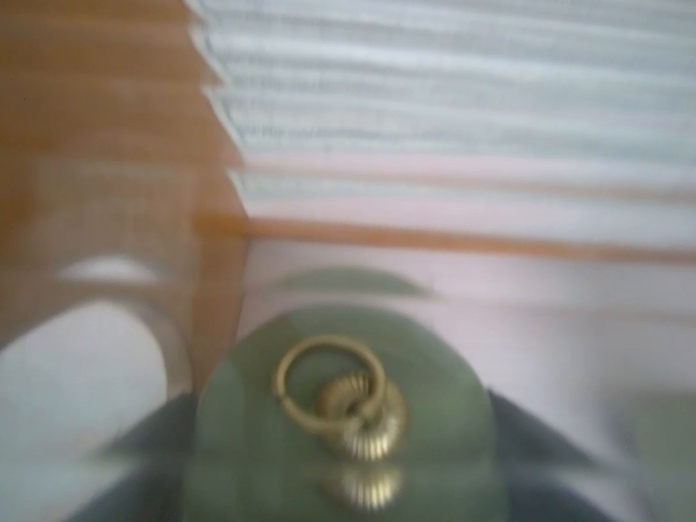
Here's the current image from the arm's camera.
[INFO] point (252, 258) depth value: 0.182 m
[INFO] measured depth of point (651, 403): 0.174 m
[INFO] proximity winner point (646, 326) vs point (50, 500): point (50, 500)
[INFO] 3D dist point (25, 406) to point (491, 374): 0.241 m
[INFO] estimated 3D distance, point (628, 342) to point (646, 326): 0.020 m
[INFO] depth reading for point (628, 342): 0.187 m
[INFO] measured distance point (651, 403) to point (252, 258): 0.245 m
